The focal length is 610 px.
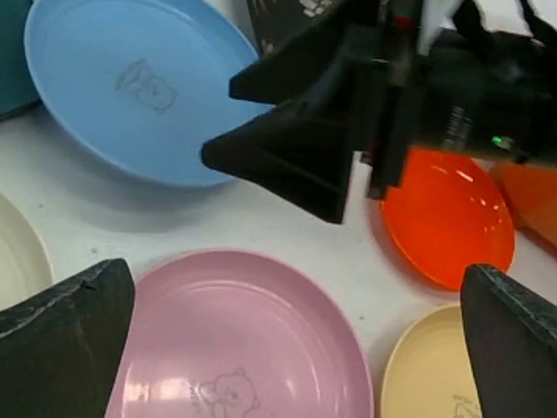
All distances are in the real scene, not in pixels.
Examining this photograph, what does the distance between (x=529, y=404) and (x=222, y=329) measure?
0.36 m

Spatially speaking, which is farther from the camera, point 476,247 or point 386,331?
point 476,247

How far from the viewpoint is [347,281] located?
1.636ft

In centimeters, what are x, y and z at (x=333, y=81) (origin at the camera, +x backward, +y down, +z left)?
(-24.1, -5.0, -2.2)

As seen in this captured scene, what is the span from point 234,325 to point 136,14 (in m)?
0.27

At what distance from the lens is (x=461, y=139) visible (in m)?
0.27

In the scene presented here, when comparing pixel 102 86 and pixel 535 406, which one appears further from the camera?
pixel 102 86

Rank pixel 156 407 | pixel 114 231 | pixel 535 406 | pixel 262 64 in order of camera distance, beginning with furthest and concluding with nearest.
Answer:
pixel 114 231 > pixel 156 407 > pixel 262 64 > pixel 535 406

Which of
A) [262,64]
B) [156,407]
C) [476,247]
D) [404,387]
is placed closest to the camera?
[262,64]

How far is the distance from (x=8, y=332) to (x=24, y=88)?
0.38 metres

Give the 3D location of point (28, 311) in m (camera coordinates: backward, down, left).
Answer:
(-0.111, 0.018, 0.044)

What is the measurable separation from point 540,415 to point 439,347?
43.2cm

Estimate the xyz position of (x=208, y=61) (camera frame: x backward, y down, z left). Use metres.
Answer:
(-0.527, -0.126, 0.059)

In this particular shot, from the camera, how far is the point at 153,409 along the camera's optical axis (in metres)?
0.40

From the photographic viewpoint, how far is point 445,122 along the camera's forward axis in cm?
26.3

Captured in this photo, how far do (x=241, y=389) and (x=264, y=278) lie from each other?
0.08 meters

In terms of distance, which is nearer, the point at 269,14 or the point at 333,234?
the point at 333,234

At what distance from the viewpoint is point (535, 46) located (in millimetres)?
263

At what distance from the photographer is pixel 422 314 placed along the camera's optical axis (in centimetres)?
51.5

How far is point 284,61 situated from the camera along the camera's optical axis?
32.5 cm

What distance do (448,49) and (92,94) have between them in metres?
0.29

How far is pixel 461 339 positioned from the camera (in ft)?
1.70

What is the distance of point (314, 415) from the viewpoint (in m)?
0.44
